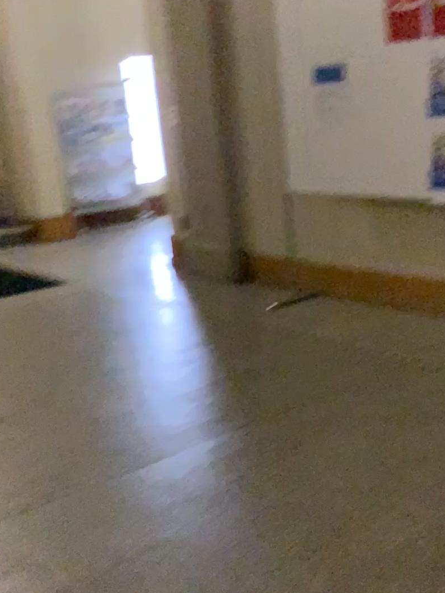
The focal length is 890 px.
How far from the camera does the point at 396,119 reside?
4.91 meters

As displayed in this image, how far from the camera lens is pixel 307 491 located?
3.17 meters

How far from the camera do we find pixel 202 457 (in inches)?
140

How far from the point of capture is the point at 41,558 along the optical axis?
2.89 metres

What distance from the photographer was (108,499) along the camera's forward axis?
3277mm

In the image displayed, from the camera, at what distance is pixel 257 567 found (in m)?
2.69
